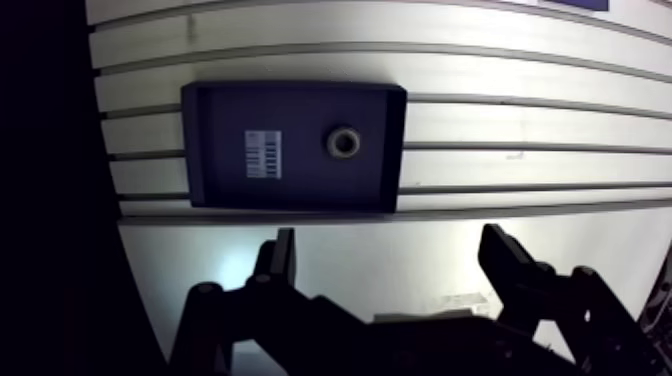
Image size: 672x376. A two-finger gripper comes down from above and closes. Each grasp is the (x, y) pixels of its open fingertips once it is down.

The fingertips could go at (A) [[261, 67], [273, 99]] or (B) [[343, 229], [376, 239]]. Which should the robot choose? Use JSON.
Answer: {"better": "A", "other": "misses"}

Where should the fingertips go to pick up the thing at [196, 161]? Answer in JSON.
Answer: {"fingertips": [[293, 100], [294, 70]]}

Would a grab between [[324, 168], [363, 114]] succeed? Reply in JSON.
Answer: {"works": true}

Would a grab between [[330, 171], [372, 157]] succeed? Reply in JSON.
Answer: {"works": false, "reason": "misses"}

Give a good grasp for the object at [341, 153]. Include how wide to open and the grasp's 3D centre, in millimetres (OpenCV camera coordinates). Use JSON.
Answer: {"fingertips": [[318, 147], [371, 137]], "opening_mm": 53, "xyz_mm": [23, -49, 376]}

